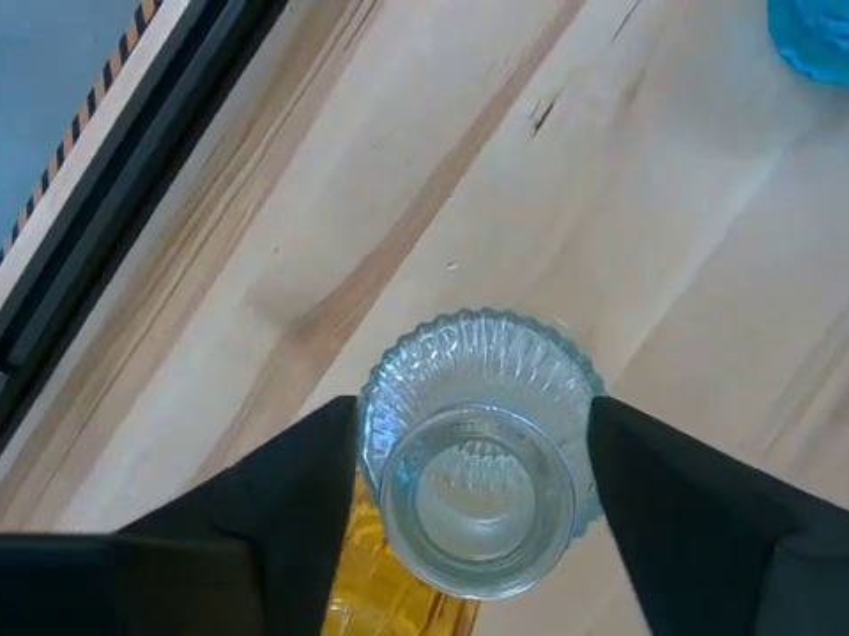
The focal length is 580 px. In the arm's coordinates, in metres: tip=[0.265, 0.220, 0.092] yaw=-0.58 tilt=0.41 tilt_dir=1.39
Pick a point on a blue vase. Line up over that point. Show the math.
Blue vase: pixel (848, 41)
Where the gripper would land: (483, 422)
Offset right in the image ≈ 0.103 m
Offset up in the image ≈ 0.104 m
Image right, in the arm's axes = (cos(yaw), sin(yaw)) = (cos(-0.58), sin(-0.58)) = (0.836, -0.548)
Image up, in the arm's axes = (-sin(yaw), cos(yaw)) = (0.548, 0.836)
Move = offset right × image right + offset up × image up = 0.103 × (0.836, -0.548) + 0.104 × (0.548, 0.836) = (0.143, 0.030) m
New position = tip + move = (0.265, 0.220) + (0.143, 0.030) = (0.408, 0.250) m
Distance to move = √(0.143² + 0.030²) = 0.146 m
Lined up to begin with (within 0.02 m)? 0.146 ≥ 0.02, so no
